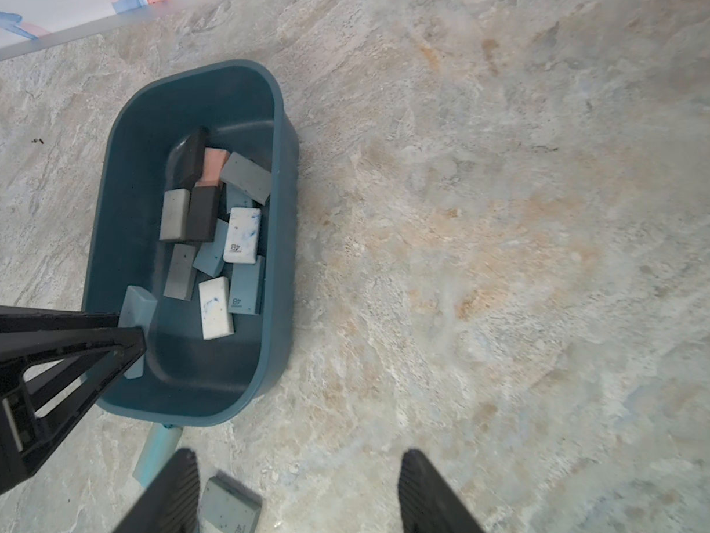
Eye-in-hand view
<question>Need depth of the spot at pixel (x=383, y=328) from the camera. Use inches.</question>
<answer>11.2 in</answer>
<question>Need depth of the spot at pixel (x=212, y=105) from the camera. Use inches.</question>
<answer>12.8 in</answer>
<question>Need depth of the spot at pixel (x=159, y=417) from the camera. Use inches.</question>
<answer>9.5 in</answer>
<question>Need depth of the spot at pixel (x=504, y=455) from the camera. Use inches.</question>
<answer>10.0 in</answer>
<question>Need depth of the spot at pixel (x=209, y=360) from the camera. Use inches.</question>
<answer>12.2 in</answer>
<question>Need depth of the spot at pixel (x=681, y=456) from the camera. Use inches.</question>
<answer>9.3 in</answer>
